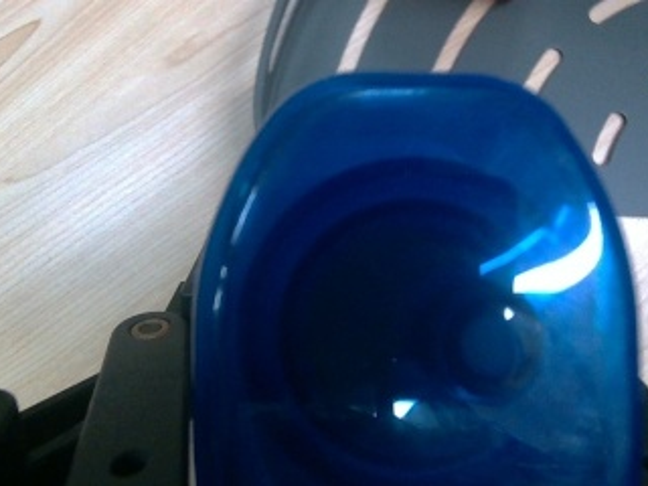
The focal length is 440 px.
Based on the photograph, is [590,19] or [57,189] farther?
[590,19]

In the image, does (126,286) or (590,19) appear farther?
(590,19)

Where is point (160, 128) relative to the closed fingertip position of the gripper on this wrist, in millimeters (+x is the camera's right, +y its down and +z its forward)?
(-75, -59, 79)

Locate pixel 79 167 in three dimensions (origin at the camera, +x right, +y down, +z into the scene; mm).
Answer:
(-110, -34, 189)

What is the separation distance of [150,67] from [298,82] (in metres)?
0.067

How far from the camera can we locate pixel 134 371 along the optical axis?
65mm

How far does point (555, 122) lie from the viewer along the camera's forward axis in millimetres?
185

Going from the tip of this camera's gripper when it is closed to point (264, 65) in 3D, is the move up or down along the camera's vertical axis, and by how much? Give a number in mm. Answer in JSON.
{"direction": "up", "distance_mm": 86}

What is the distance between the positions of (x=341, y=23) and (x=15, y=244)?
0.582 ft

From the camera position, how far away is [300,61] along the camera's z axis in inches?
7.82

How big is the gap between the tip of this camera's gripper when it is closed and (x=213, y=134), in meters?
0.110

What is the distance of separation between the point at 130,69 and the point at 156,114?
2.4cm

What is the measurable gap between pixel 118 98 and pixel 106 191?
0.043m

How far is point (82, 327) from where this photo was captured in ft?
0.611

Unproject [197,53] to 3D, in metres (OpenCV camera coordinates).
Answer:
(-0.058, -0.086, 0.195)

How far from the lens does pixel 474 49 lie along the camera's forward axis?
0.204m

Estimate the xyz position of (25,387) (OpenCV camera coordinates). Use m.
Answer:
(-0.132, 0.064, 0.183)

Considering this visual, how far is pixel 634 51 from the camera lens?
20.9 centimetres

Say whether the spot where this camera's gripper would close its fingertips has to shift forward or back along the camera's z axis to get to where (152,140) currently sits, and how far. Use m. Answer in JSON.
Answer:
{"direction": "forward", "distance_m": 0.078}

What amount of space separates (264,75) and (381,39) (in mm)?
56

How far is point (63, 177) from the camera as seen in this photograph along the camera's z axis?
0.188 m

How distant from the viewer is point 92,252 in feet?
0.616

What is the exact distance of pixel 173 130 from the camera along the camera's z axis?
19.3cm

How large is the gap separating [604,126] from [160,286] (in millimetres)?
212
